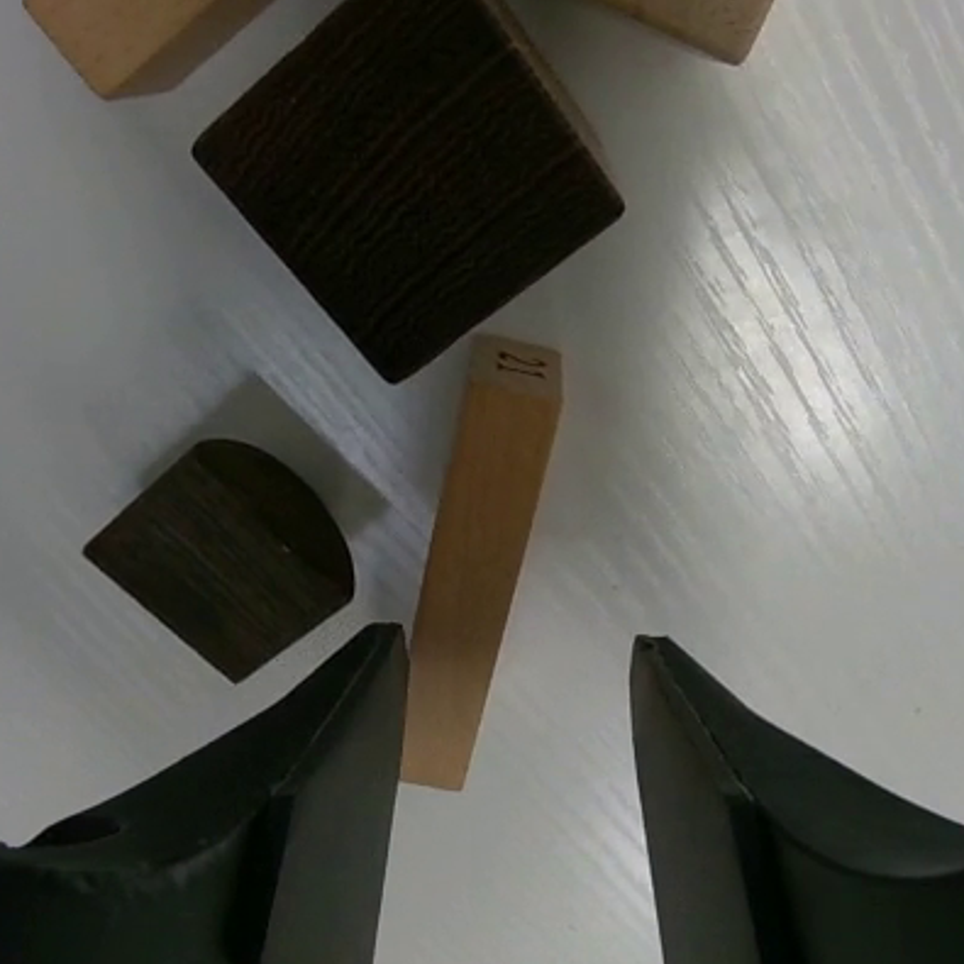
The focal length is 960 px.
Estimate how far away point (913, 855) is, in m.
0.065
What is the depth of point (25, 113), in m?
0.142
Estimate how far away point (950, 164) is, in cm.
14.2
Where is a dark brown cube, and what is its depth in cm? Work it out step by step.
Location: (416, 162)
Endpoints: (310, 35), (526, 287)
Apparent span = √((526 - 310)² + (287 - 35)²) = 332 px
Physical span ≈ 2.9 cm
Distance = focal length × physical span / apparent span = 960 × 2.9 / 332 = 8.4 cm
